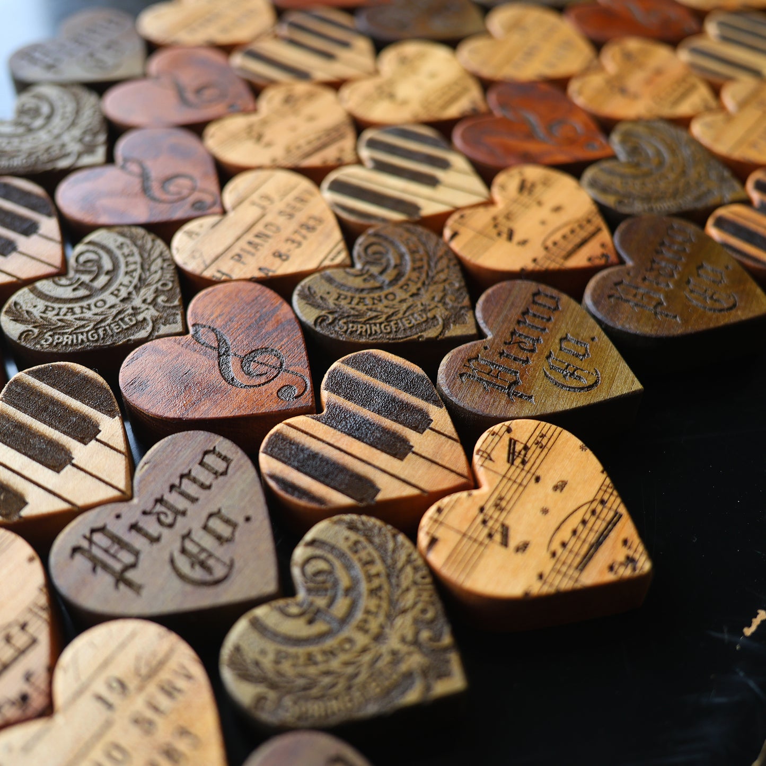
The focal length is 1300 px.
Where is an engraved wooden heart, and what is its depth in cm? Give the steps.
Position in the image: (344, 634)
Edge pixels: (234, 698), (431, 581)
Size in pixels = √((431 − 234)² + (698 − 581)²) = 229 px
Real size ≈ 3.4 cm
Depth = focal length × real size ÷ size in pixels = 1300 × 3.4 ÷ 229 = 19.3 cm
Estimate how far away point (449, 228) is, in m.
0.26
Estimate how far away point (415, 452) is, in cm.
21.6
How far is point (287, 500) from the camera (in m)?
0.21
